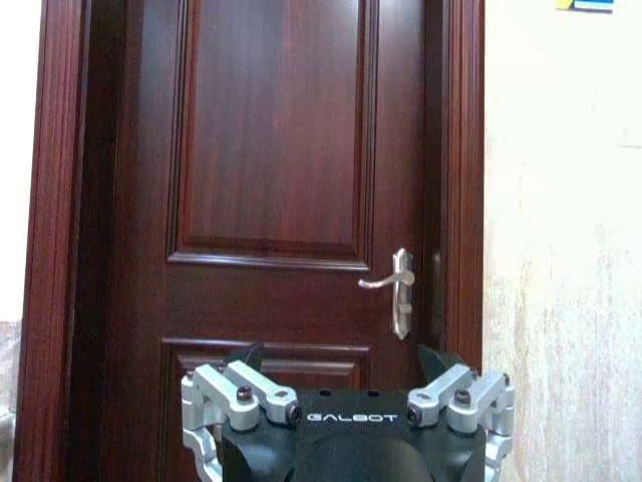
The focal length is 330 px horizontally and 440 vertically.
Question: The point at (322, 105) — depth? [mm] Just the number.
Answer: 734

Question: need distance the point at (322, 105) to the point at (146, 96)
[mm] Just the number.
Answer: 387

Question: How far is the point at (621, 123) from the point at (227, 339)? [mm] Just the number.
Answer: 888

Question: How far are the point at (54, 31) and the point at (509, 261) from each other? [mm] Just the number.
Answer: 926

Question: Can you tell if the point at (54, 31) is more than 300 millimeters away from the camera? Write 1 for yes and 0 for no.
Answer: 1

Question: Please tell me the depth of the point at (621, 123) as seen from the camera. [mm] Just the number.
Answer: 660

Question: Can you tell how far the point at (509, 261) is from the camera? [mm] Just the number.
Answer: 645

